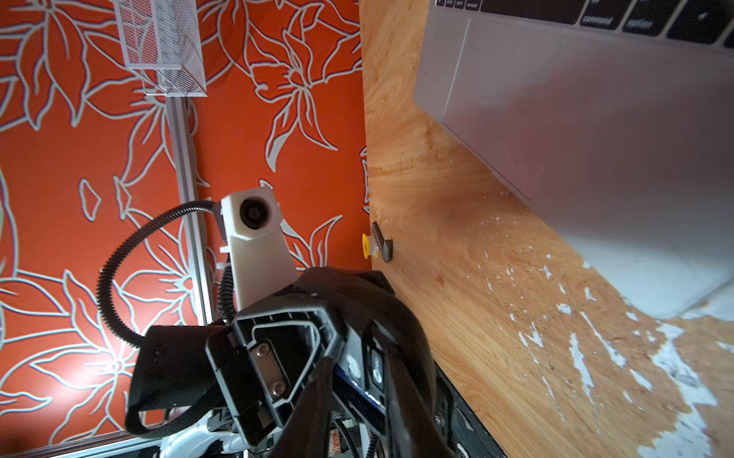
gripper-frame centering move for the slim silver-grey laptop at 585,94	Right: 12 cm, up: 8 cm
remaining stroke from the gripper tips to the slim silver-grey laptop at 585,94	9 cm
